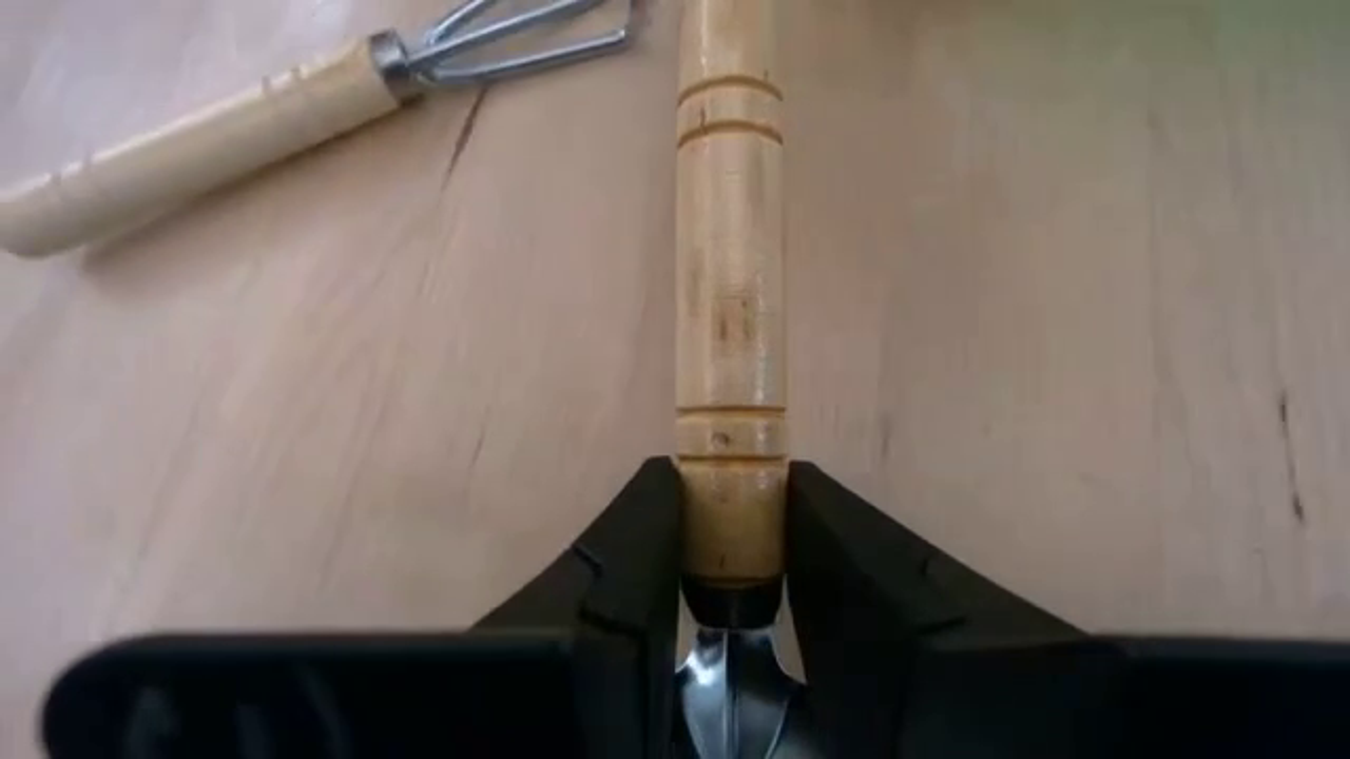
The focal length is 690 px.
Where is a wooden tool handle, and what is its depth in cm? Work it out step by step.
Pixel: (728, 165)
Opposite edges: (678, 294), (781, 294)
Apparent size = 781 − 678 = 103 px
True size ≈ 1.6 cm
Distance = focal length × true size ÷ apparent size = 690 × 1.6 ÷ 103 = 10.7 cm
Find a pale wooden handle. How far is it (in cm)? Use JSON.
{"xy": [317, 102], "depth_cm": 15.4}
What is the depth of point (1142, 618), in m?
0.11
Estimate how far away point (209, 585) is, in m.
0.13
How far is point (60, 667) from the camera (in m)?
0.13
